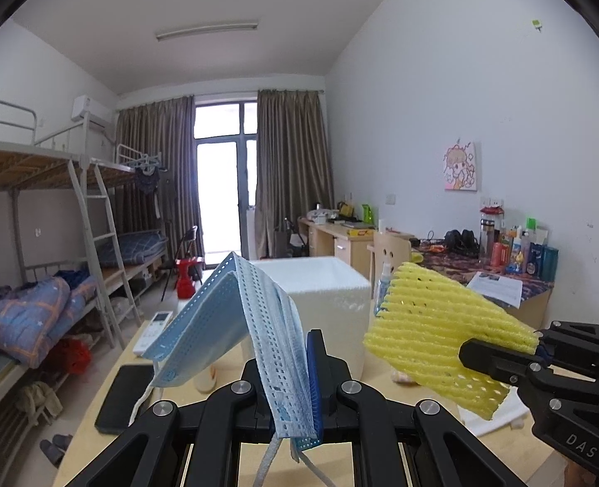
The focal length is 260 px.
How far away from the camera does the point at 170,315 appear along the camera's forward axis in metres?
0.548

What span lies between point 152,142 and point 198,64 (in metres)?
1.344

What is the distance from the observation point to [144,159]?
2468 millimetres

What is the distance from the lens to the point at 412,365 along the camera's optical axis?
137 millimetres

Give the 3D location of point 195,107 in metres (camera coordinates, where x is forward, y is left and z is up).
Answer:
(3.310, 1.553, 2.133)

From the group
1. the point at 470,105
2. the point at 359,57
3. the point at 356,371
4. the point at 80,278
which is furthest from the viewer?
the point at 359,57

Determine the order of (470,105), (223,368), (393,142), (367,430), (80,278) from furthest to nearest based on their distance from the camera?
(393,142) → (80,278) → (470,105) → (223,368) → (367,430)

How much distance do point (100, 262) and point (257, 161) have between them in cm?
253.2

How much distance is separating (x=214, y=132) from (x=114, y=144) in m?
1.664

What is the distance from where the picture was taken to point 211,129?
354.1cm

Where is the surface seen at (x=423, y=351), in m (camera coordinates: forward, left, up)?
(0.135, -0.078, -0.065)

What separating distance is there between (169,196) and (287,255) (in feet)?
6.143

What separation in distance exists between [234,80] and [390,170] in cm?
287.1

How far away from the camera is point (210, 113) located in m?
3.489

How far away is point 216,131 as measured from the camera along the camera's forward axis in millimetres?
3565

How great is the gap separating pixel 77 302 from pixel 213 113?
3378 mm

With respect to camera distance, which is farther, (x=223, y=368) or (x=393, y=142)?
(x=393, y=142)

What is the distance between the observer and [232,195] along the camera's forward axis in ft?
12.363

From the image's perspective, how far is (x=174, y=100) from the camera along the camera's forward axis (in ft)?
10.344

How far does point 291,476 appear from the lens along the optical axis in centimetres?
18.5

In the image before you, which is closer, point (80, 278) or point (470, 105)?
point (470, 105)

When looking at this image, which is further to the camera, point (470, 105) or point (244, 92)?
point (244, 92)

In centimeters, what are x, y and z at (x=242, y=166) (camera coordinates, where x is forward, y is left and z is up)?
(370.8, 85.9, 118.7)
